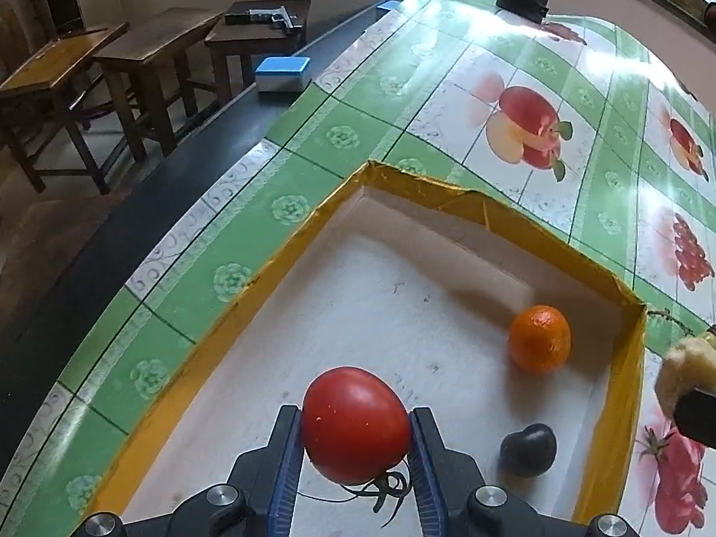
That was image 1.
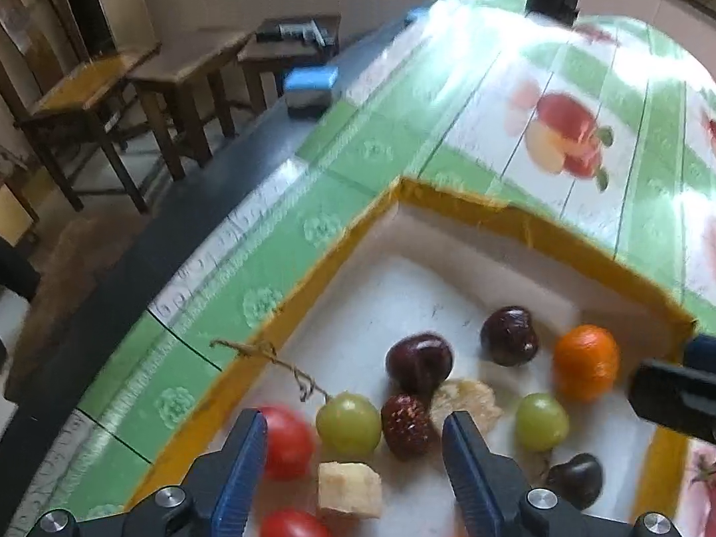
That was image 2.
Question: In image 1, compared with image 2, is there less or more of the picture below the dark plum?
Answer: Less

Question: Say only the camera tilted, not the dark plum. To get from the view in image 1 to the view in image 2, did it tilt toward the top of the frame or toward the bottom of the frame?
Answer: Toward the bottom of the frame

